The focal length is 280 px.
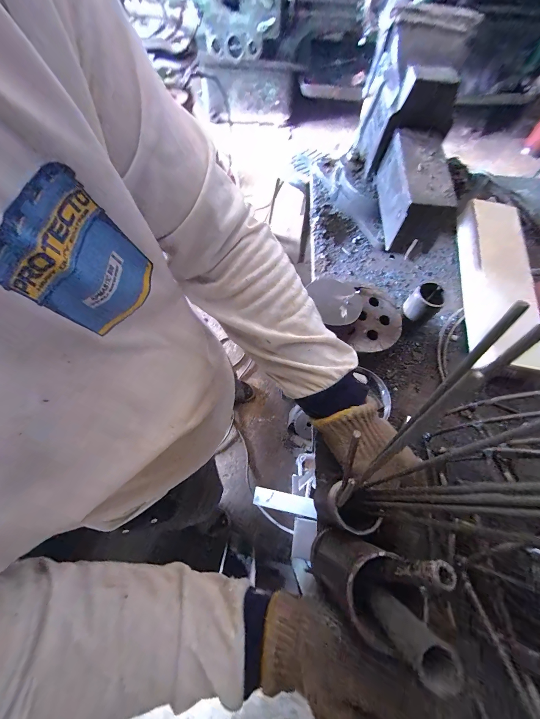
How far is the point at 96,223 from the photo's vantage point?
0.168m

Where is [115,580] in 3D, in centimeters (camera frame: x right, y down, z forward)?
(-13.6, 19.5, 24.5)

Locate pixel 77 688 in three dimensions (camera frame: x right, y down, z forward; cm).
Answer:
(-13.3, 22.8, 19.3)

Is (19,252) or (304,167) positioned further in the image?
(304,167)

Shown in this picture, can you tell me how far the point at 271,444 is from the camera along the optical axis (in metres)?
1.235

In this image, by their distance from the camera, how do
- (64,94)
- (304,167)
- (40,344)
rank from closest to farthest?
(64,94)
(40,344)
(304,167)

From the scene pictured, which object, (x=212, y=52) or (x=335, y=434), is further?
(x=212, y=52)

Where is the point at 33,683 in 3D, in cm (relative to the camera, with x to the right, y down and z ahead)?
(-15.8, 21.7, 18.6)

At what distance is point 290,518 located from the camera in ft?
3.065

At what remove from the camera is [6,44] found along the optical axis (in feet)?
0.364

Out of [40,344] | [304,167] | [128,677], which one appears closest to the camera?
[40,344]

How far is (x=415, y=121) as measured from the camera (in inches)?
14.85

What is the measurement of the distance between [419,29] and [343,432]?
0.559 metres

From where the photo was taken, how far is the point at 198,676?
8.32 inches

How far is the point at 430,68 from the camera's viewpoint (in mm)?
357

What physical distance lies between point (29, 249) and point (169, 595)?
284mm

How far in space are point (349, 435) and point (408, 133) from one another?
1.428 ft

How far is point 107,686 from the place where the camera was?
197 mm

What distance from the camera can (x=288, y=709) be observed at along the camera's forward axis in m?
0.467

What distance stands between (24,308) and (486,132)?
9.232 ft

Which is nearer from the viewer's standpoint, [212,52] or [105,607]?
[105,607]

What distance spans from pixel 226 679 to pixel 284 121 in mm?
2732

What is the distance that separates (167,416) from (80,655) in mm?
175
